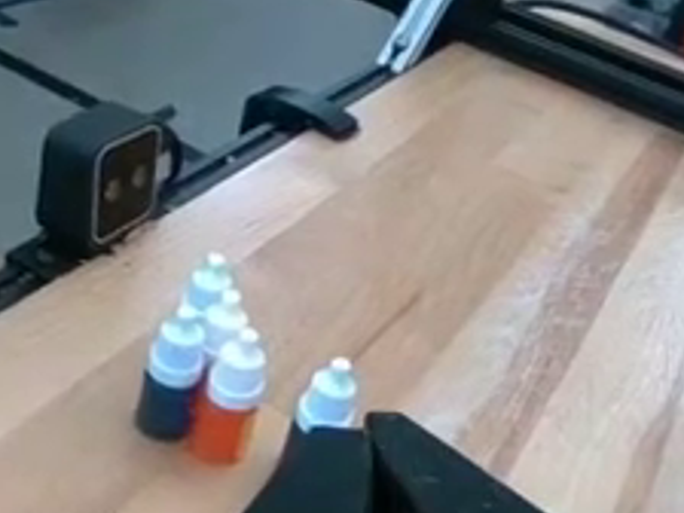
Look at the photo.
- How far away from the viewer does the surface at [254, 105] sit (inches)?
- 22.4 inches
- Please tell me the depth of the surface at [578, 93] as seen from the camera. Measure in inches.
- 28.5 inches
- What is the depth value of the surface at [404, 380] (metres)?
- 0.391 metres
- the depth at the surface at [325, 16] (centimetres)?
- 316.6 centimetres
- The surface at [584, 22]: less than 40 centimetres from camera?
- No
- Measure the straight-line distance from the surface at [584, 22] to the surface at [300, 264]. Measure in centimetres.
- 50.9 centimetres
